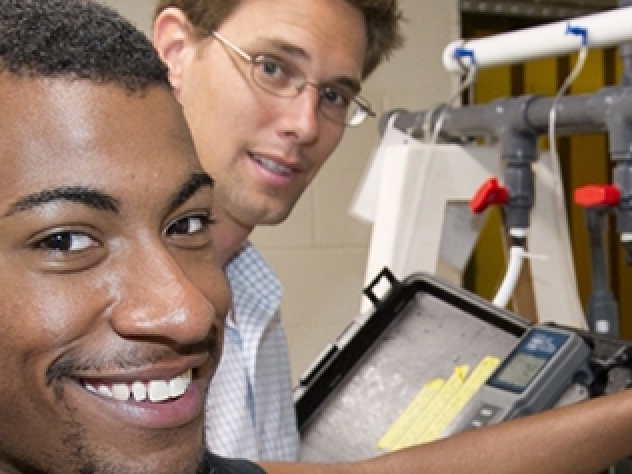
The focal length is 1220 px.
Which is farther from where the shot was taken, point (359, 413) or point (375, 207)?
point (375, 207)

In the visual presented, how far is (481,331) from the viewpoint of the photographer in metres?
1.28

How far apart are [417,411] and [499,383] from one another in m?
0.14

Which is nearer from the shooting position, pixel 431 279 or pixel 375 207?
pixel 431 279

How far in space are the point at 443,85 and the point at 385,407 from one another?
147 centimetres

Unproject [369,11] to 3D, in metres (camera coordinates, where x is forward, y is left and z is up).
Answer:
(1.33, -0.06, 0.24)

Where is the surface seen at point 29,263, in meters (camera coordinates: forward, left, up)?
(0.64, 0.14, -0.01)

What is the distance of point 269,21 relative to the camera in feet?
4.10

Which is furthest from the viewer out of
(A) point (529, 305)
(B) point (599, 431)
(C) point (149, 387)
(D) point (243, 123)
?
(A) point (529, 305)

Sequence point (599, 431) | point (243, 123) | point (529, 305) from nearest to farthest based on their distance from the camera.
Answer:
point (599, 431)
point (243, 123)
point (529, 305)

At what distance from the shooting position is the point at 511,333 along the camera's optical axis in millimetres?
1251

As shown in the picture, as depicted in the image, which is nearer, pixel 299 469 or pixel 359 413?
pixel 299 469

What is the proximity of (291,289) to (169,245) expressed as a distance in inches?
75.4

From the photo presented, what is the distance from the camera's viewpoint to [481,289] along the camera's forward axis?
2876mm

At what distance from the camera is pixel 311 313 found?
8.61 ft

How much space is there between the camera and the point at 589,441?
1.00 meters

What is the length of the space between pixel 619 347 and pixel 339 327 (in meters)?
1.56

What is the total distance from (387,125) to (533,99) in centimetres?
36

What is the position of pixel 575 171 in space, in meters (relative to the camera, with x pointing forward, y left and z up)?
(3.08, -0.66, 0.17)

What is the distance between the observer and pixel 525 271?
5.88 feet

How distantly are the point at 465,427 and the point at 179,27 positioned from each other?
0.52 metres

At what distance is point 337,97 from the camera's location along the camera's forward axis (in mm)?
1304

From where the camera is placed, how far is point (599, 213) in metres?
1.34
